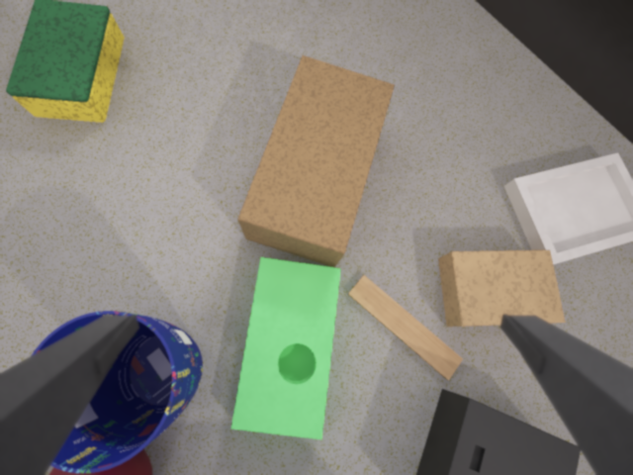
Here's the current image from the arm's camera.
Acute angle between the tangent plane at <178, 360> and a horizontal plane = 90°
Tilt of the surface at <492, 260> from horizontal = 0°
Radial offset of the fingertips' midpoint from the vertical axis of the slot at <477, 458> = 6.1 inches
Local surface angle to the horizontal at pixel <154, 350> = 0°
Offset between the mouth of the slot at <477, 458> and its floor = 0.2 inches
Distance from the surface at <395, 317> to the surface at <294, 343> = 3.6 inches
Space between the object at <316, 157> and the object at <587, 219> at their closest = 5.6 inches
